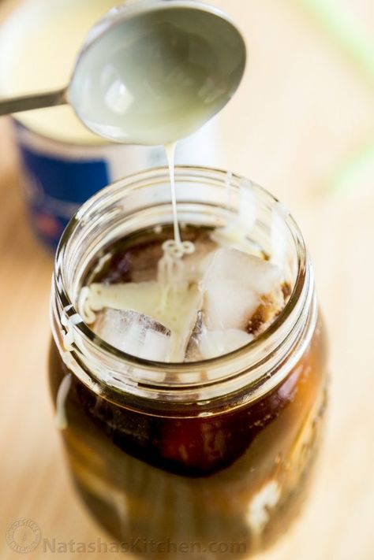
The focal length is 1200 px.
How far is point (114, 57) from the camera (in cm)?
38.0
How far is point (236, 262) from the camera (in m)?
0.389
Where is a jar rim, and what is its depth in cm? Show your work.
Position in the image: (207, 364)
Endpoints: (56, 260), (309, 305)
Size in pixels = sqrt((309 - 56)^2 + (305 - 260)^2) = 257 px
Physical size ≈ 7.7 cm
Distance from the camera = focal length * physical size / size in pixels = 1200 * 7.7 / 257 = 36.0 cm
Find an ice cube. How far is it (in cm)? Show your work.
Position in the image: (153, 306)
Endpoints: (87, 287), (195, 320)
Size in pixels = sqrt((195 - 87)^2 + (320 - 287)^2) = 113 px
Physical size ≈ 3.7 cm
Distance from the camera = focal length * physical size / size in pixels = 1200 * 3.7 / 113 = 39.3 cm
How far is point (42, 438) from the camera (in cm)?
48.1
